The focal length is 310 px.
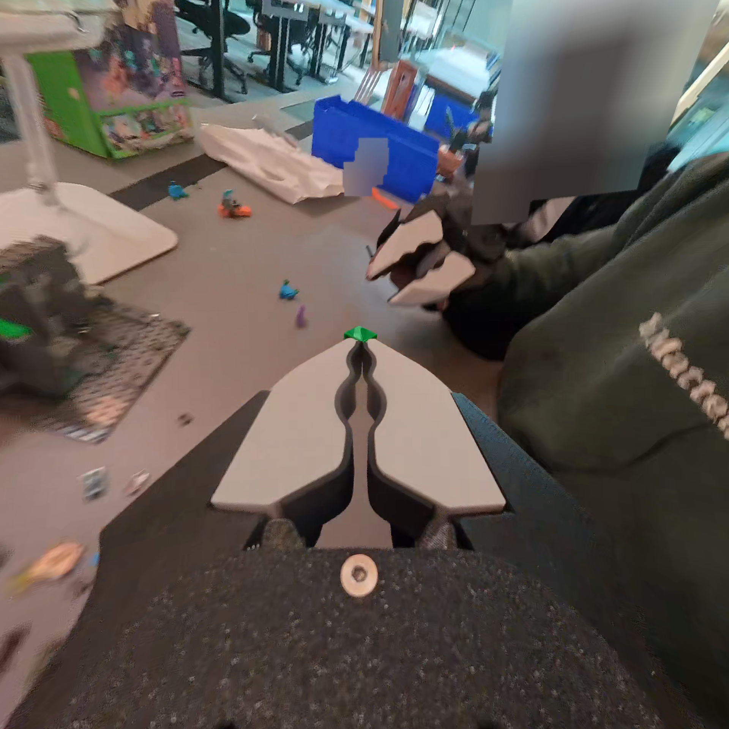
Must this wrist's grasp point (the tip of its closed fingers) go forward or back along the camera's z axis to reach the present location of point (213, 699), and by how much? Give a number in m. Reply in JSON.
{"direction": "back", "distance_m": 0.106}

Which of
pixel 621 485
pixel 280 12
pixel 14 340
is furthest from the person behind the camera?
pixel 280 12

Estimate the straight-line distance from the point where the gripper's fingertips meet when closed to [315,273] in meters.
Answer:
0.321

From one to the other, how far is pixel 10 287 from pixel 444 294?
0.312 metres

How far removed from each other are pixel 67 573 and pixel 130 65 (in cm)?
59.9

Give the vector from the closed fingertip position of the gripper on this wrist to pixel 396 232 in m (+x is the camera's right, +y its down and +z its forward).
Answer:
(0.029, -0.103, 0.116)

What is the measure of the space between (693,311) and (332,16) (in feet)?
16.367

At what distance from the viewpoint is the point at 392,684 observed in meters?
0.039

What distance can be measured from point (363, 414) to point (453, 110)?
155.8 centimetres

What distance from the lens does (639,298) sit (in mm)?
279

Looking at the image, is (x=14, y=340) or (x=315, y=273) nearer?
(x=14, y=340)

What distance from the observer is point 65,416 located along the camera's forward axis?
0.225m

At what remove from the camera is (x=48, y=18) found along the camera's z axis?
237mm

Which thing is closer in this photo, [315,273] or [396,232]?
[396,232]

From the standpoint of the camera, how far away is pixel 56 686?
41mm

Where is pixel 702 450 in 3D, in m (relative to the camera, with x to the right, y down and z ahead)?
(0.233, 0.059, 0.211)

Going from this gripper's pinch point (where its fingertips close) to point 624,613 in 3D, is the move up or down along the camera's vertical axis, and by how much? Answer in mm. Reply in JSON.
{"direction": "down", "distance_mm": 49}

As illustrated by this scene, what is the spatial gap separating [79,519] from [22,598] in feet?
0.133

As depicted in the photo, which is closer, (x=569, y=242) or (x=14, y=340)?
(x=14, y=340)

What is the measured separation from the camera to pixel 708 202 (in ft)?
0.865

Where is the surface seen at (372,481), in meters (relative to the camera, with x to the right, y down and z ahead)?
(0.002, 0.027, 0.072)

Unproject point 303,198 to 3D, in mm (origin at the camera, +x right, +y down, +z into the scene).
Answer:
(-103, -283, 520)

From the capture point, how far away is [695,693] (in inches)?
7.49

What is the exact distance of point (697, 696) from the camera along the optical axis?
0.623 feet

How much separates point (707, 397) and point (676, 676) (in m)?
0.182

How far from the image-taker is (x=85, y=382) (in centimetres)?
24.4

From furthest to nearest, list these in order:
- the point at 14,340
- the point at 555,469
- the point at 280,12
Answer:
1. the point at 280,12
2. the point at 555,469
3. the point at 14,340
